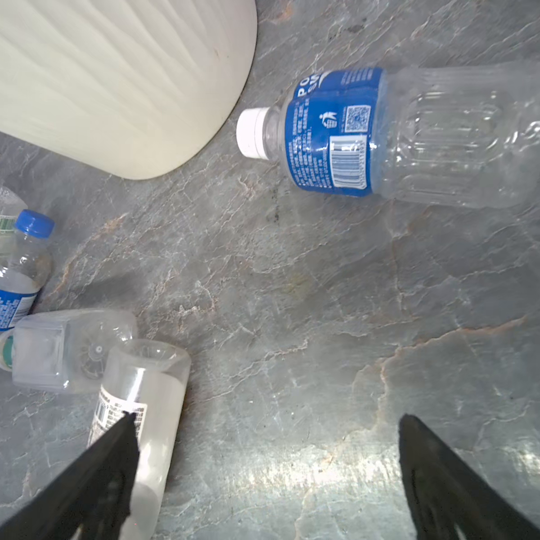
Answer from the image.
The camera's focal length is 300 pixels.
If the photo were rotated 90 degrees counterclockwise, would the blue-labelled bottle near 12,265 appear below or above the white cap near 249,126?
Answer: below
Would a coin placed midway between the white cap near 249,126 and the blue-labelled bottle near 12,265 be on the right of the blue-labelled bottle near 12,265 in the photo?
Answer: yes
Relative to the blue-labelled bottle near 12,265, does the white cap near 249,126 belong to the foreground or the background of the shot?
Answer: the foreground
